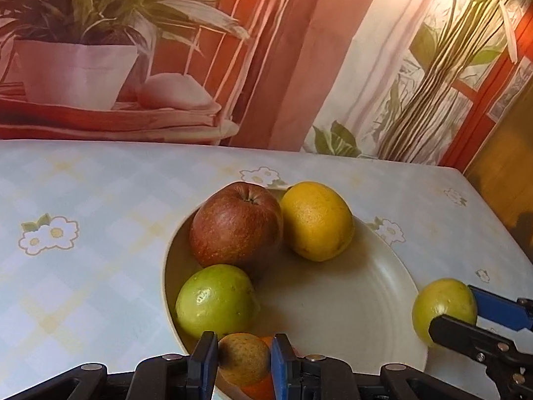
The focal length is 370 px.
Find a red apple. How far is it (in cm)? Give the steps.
Position in the image: (237, 228)
Endpoints: (194, 217), (281, 237)
Size in pixels = √((281 − 194)² + (237 − 217)²) = 89 px
Actual size ≈ 5.7 cm
Depth = focal length × actual size / size in pixels = 370 × 5.7 / 89 = 23.7 cm
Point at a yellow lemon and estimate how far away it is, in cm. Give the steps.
Position in the image: (319, 221)
Endpoints: (313, 181), (322, 260)
Size in pixels = √((322 − 313)² + (260 − 181)²) = 80 px
Actual size ≈ 5.9 cm
Depth = focal length × actual size / size in pixels = 370 × 5.9 / 80 = 27.3 cm
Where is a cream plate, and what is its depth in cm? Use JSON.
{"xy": [346, 308], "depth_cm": 26.9}
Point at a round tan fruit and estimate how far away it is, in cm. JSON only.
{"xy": [245, 357], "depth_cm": 14.6}
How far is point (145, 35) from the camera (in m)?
0.333
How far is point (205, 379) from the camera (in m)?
0.104
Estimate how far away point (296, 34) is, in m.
0.379
